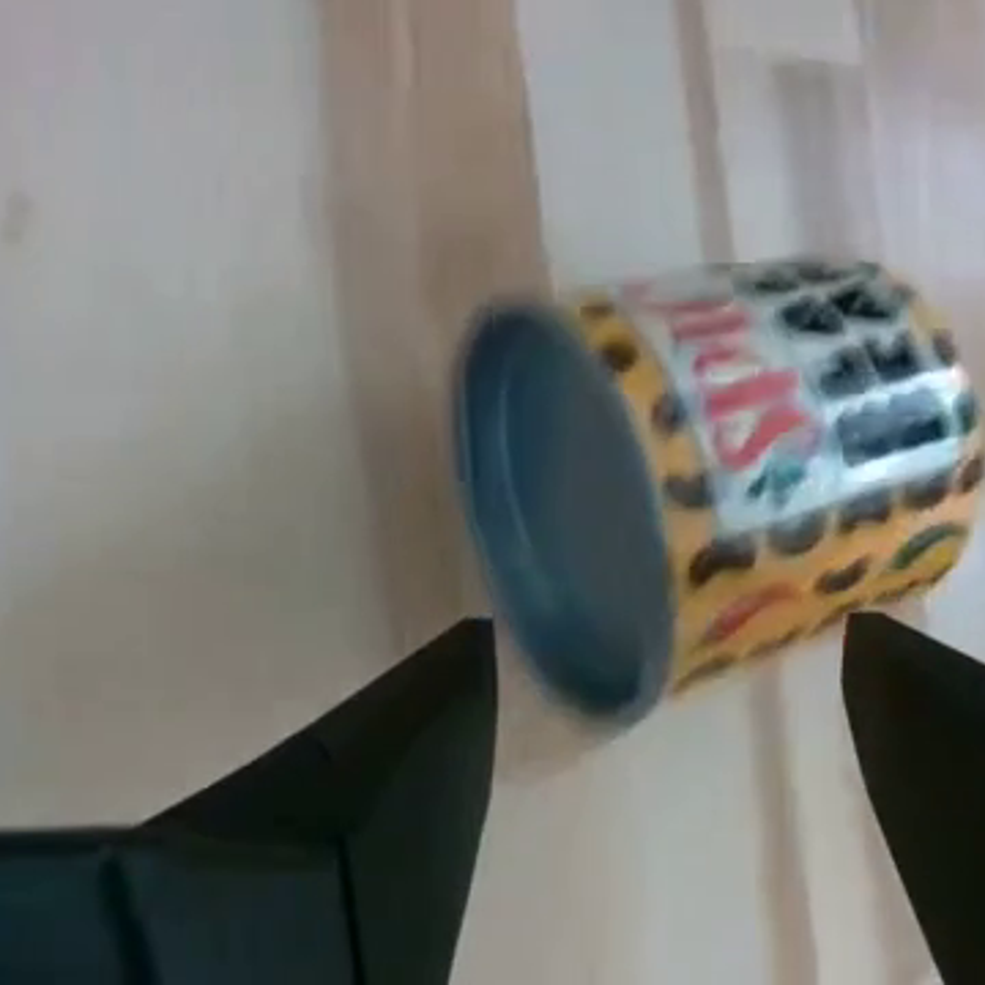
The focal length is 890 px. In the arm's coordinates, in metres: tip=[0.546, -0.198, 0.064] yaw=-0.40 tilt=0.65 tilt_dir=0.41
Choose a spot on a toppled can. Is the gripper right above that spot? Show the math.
Toppled can: pixel (723, 466)
Where the gripper would land: (550, 643)
Offset right in the picture ≈ 0.005 m
Offset up in the picture ≈ 0.023 m
Picture right, in the arm's axes = (cos(yaw), sin(yaw)) = (cos(-0.40), sin(-0.40)) = (0.921, -0.389)
Picture up, in the arm's axes = (-sin(yaw), cos(yaw)) = (0.389, 0.921)
Move = offset right * picture right + offset up * picture up = 0.005 * (0.921, -0.389) + 0.023 * (0.389, 0.921) = (0.014, 0.019) m
Target = tip + move = (0.546, -0.198) + (0.014, 0.019) = (0.560, -0.179) m
Distance to move = sqrt(0.014^2 + 0.019^2) = 0.024 m
Lined up (within 0.02 m)? 0.024 >= 0.02, so no
